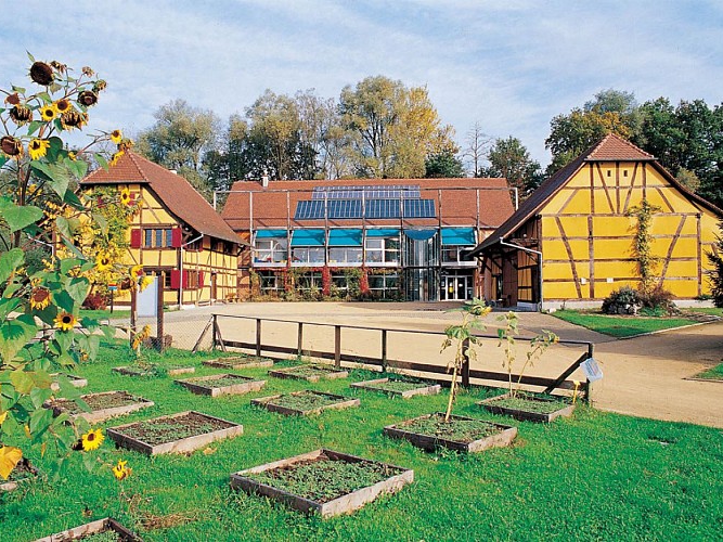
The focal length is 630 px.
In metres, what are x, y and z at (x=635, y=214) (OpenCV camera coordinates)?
(11.21, -2.33, 25.65)

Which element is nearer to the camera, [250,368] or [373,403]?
[373,403]

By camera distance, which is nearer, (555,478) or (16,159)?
(16,159)

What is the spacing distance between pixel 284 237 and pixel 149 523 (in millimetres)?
34721

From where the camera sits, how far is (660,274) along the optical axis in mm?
25389

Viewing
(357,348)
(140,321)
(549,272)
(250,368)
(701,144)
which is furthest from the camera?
(701,144)

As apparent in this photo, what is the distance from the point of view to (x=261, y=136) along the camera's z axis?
167 feet

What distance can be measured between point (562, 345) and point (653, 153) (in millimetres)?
37430

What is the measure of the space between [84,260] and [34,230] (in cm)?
26

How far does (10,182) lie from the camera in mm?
2921

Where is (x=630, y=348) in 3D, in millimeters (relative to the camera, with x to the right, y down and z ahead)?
(6116, 1763, 14280)

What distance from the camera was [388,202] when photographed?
39539 mm

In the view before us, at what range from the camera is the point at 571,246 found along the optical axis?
1008 inches

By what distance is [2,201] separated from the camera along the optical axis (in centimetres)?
245

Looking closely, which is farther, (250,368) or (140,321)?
(140,321)

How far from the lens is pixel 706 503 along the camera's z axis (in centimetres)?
460

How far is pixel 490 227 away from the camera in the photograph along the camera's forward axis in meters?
38.2

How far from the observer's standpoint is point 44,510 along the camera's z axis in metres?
4.39

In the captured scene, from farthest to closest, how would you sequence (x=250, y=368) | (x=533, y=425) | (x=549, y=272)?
(x=549, y=272) > (x=250, y=368) > (x=533, y=425)

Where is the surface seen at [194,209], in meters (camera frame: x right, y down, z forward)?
(-9.00, -3.30, 34.25)

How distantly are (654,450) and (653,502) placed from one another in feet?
4.98

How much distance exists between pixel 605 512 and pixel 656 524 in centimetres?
33

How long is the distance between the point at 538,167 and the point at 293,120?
21264mm
